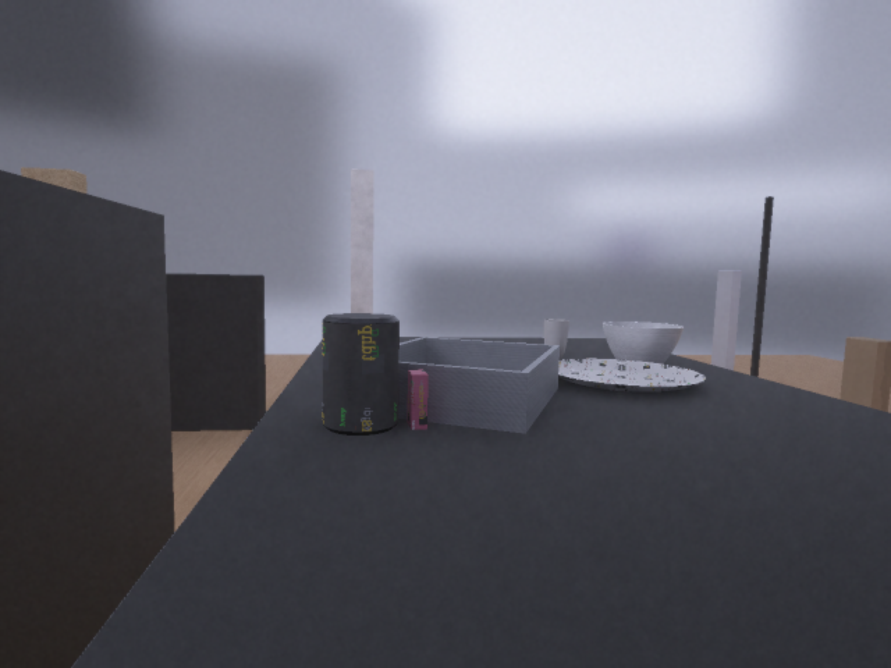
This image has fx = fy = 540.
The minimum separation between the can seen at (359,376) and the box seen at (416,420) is 0.010 metres.
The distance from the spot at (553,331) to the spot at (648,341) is 0.176 metres.
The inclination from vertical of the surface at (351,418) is 0°.
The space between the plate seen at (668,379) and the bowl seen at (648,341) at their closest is 0.024 metres.
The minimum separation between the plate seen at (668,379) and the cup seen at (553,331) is 0.113 metres.
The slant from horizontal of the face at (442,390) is 90°.
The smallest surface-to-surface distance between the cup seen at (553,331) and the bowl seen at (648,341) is 0.065 metres.
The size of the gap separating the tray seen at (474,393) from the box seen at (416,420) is 0.005 metres.
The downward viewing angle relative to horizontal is 6°.
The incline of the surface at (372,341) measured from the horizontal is 90°.
